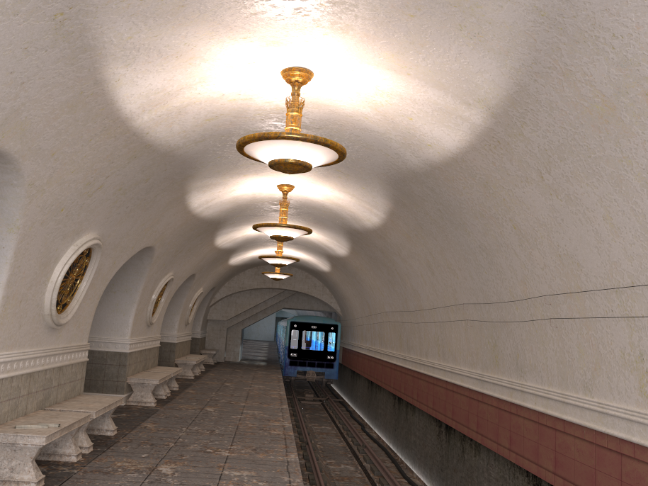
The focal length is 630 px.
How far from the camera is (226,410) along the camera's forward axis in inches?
472

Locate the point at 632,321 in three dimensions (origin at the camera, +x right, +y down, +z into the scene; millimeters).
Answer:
(2427, 620, 5006)

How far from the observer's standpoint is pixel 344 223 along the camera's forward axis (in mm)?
12464

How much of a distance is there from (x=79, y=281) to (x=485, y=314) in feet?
17.4

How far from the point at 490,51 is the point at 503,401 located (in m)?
4.83

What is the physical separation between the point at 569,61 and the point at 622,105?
16.9 inches

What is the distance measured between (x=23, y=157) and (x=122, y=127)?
1.11 meters

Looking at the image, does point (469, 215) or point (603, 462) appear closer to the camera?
point (603, 462)

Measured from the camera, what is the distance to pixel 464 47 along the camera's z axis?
15.0 ft

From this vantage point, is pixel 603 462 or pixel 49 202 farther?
pixel 49 202

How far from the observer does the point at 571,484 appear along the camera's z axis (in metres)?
6.01

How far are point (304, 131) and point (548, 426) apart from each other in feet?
13.9

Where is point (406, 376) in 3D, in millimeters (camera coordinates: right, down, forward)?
(1743, 2835, 13413)

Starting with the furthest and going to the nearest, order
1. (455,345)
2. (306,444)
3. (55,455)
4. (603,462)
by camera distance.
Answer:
(306,444) → (455,345) → (55,455) → (603,462)

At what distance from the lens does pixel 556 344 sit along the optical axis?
638 centimetres

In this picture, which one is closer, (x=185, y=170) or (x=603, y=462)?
(x=603, y=462)

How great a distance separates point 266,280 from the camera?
24680 mm

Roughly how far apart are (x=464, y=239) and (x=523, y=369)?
1.72m

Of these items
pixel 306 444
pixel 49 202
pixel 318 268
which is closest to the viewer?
pixel 49 202

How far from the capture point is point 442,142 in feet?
20.7

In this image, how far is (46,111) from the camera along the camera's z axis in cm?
476

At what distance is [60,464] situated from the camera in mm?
6903

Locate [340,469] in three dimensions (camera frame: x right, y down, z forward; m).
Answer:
(0.33, 4.62, 12.88)
